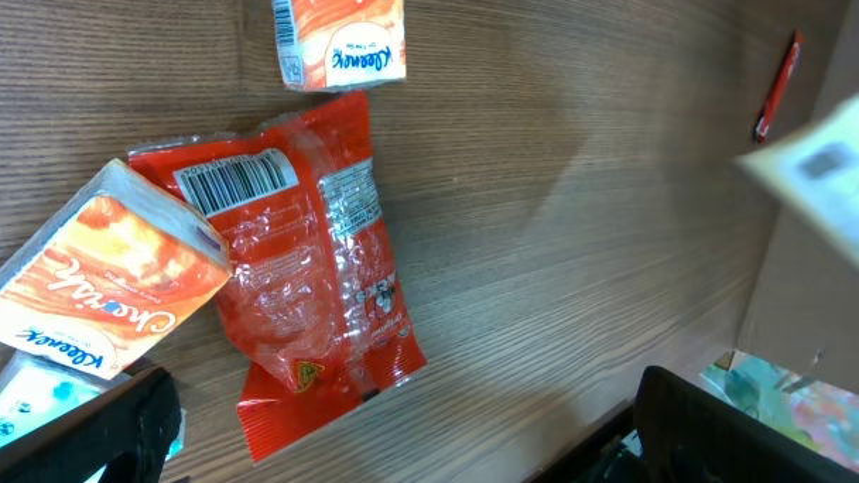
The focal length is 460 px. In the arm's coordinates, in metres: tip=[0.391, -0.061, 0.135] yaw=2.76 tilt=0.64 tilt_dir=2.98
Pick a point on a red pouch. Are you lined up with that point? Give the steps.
Red pouch: at (280, 185)
Spot straight below the gripper: (236, 239)
Error right in the image ~ 0.020 m
Error up in the image ~ 0.019 m
Image right, in the arm's axes = (cos(yaw), sin(yaw)) = (cos(2.76), sin(2.76)) = (-0.928, 0.372)
Image up, in the arm's axes = (-sin(yaw), cos(yaw)) = (-0.372, -0.928)
Move = error right * image right + error up * image up = 0.020 * (-0.928, 0.372) + 0.019 * (-0.372, -0.928) = (-0.026, -0.010) m
Target = tip + move = (0.391, -0.061) + (-0.026, -0.010) = (0.365, -0.071) m
Length of the move = sqrt((-0.026)**2 + (-0.010)**2) = 0.028 m
Lined up (within 0.02 m)? 0.028 >= 0.02, so no
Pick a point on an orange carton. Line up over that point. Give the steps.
Orange carton: at (119, 269)
Spot straight below the gripper: (236, 239)
Error right in the image ~ -0.041 m
Error up in the image ~ 0.001 m
Image right, in the arm's axes = (cos(yaw), sin(yaw)) = (cos(2.76), sin(2.76)) = (-0.928, 0.372)
Image up, in the arm's axes = (-sin(yaw), cos(yaw)) = (-0.372, -0.928)
Move = error right * image right + error up * image up = -0.041 * (-0.928, 0.372) + 0.001 * (-0.372, -0.928) = (0.038, -0.016) m
Target = tip + move = (0.391, -0.061) + (0.038, -0.016) = (0.429, -0.077) m
Length of the move = sqrt(0.038**2 + (-0.016)**2) = 0.041 m
Lined up already (within 0.02 m)? 0.041 >= 0.02, so no
